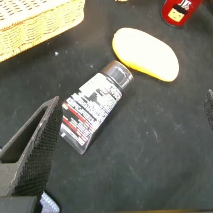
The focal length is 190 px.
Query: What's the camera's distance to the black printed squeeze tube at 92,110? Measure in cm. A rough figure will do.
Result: 26 centimeters.
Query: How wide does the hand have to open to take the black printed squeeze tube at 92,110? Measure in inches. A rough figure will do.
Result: Roughly 2 inches.
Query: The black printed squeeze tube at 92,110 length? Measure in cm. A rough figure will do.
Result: Around 13 centimeters, longest side.
